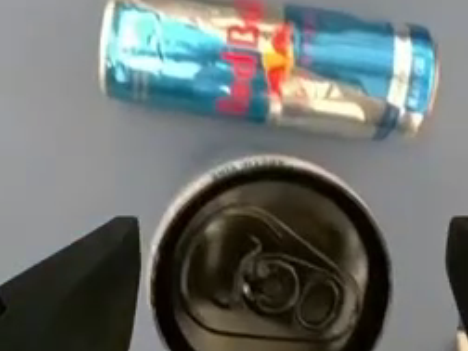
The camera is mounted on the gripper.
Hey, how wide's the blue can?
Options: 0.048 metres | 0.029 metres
0.048 metres
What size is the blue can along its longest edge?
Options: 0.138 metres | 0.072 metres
0.138 metres
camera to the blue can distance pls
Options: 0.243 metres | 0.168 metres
0.243 metres
